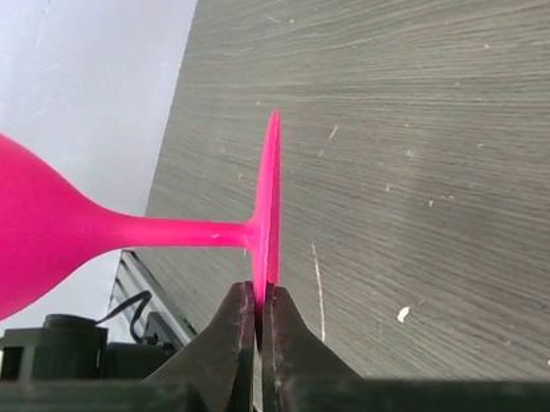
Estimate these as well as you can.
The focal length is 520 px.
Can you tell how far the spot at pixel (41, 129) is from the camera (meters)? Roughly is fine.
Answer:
0.69 metres
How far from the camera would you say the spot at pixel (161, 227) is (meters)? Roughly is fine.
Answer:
0.16 metres
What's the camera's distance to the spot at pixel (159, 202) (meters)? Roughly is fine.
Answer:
0.67 metres
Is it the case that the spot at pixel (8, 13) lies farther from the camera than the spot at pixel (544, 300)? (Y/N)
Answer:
Y
